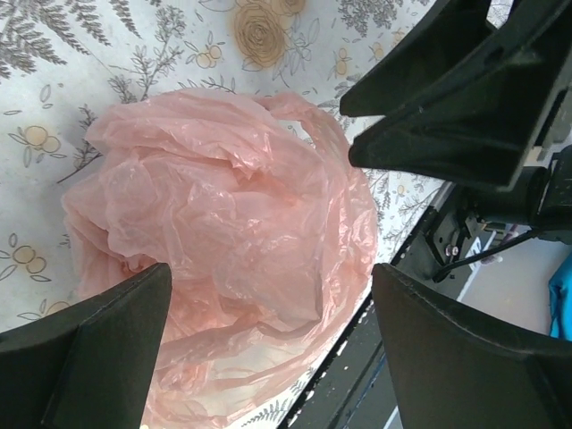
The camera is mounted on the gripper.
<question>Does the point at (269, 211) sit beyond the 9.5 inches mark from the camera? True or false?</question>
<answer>False.</answer>
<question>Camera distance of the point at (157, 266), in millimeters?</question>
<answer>Somewhere near 136 millimeters.</answer>
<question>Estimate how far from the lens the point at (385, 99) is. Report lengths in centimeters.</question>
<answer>About 23.9 centimeters.</answer>
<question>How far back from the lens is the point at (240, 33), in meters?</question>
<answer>Roughly 0.251 meters.</answer>
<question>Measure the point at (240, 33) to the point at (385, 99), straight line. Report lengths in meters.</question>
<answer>Roughly 0.103 meters in a straight line.</answer>
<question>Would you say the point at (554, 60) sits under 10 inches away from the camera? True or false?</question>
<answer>True.</answer>
